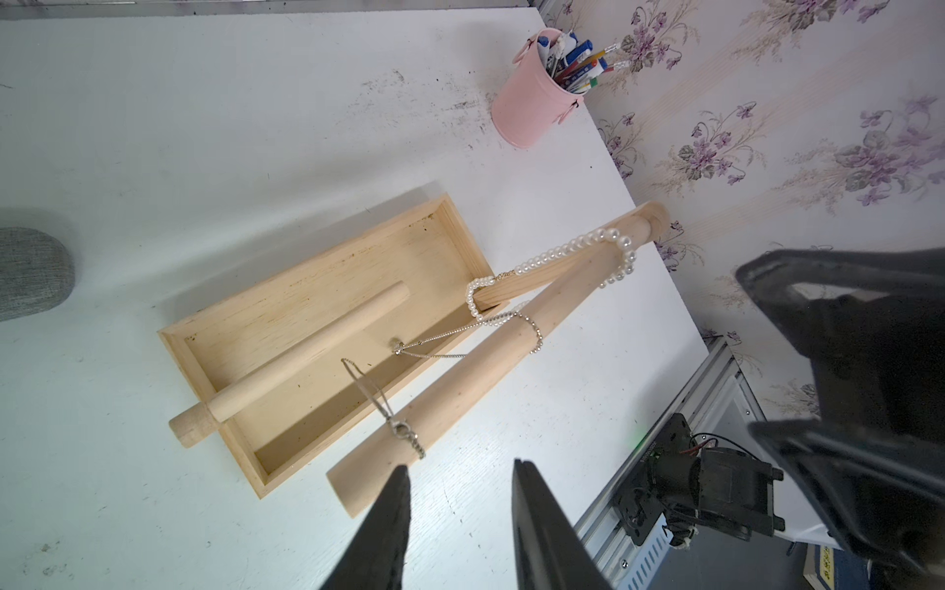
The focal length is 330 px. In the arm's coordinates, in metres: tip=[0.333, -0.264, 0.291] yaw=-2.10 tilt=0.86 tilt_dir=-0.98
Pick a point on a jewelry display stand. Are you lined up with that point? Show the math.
Jewelry display stand: at (306, 266)
Spot straight below the gripper: (424, 457)
Error right in the picture ≈ -0.052 m
Error up in the picture ≈ 0.133 m
Picture right, in the arm's axes = (cos(yaw), sin(yaw)) = (cos(-2.10), sin(-2.10)) = (-0.505, -0.863)
Picture up, in the arm's axes = (-sin(yaw), cos(yaw)) = (0.863, -0.505)
Move = error right × picture right + error up × picture up = -0.052 × (-0.505, -0.863) + 0.133 × (0.863, -0.505) = (0.141, -0.022) m
Goal = tip + move = (0.333, -0.264) + (0.141, -0.022) = (0.474, -0.286) m
Distance to move = √(0.141² + (-0.022)²) = 0.143 m
Lined up (within 0.02 m)? 0.143 ≥ 0.02, so no
